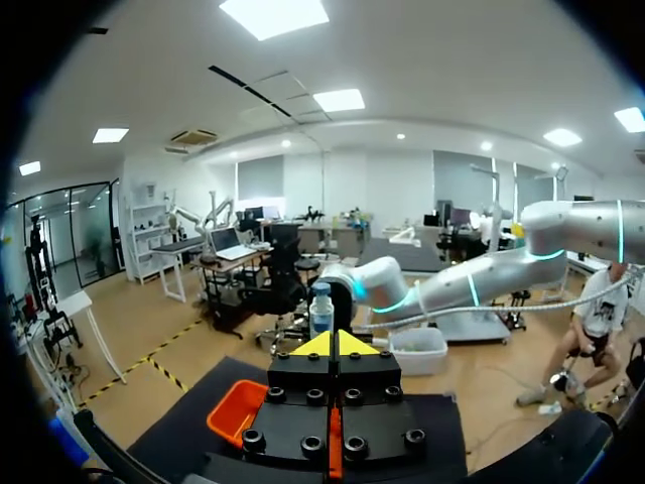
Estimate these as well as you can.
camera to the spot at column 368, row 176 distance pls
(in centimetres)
467.6 cm
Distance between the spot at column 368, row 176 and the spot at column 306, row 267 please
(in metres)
3.175 m
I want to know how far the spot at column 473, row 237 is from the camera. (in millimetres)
3747 mm
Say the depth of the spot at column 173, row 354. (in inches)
55.1 in
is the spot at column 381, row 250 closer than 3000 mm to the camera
Yes
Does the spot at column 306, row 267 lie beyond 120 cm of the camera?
Yes
